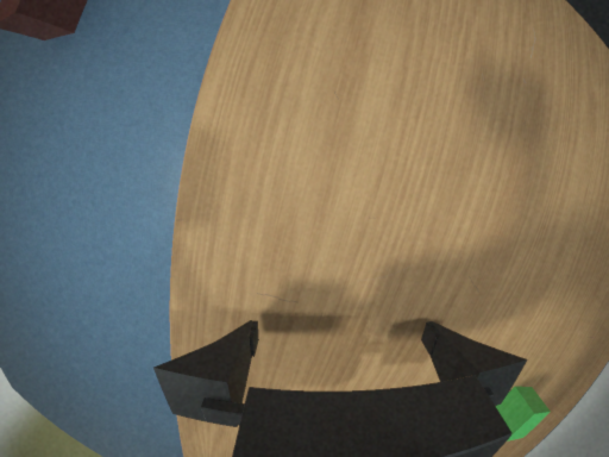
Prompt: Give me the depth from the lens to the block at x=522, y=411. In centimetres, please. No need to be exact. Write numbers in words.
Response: Fourteen centimetres.

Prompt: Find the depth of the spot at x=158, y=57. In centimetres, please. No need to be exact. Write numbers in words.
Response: Eighty-four centimetres.

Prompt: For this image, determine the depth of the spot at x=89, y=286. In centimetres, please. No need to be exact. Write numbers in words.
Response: One hundred sixteen centimetres.

